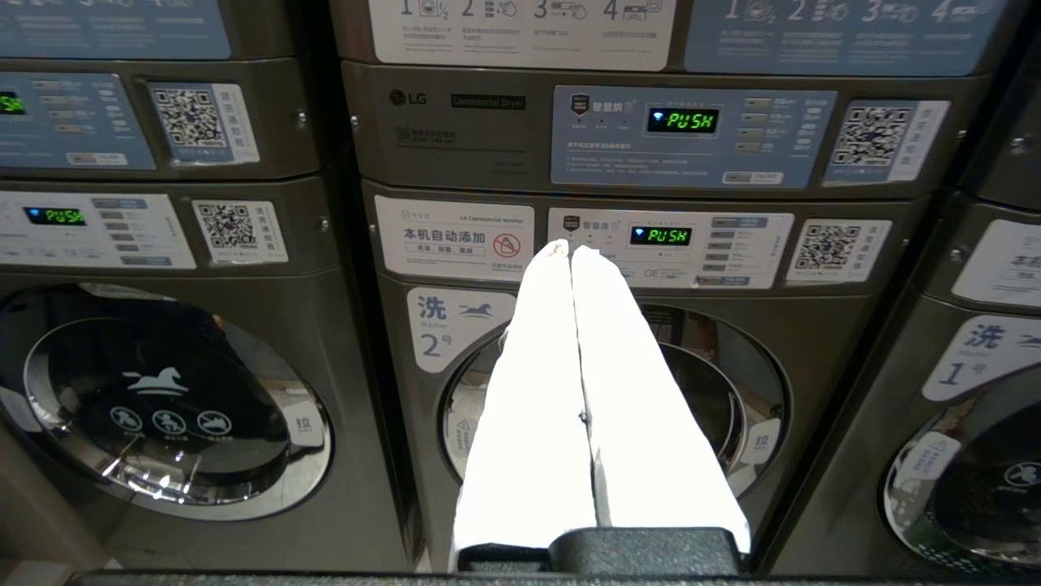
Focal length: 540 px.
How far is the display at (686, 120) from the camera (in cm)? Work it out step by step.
Physical span: about 7.1 cm
Edges: (648, 120), (717, 121)
Apparent span = sqrt((717 - 648)^2 + (121 - 120)^2) = 69 px
Distance from the camera = focal length * physical span / apparent span = 540 * 7.1 / 69 = 55.6 cm
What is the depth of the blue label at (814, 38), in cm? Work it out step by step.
Physical span: about 28.5 cm
Edges: (688, 38), (989, 38)
Apparent span = 989 - 688 = 301 px
Distance from the camera = focal length * physical span / apparent span = 540 * 28.5 / 301 = 51.1 cm
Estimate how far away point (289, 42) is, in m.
0.556
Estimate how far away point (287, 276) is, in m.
0.703
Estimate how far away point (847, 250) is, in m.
0.639
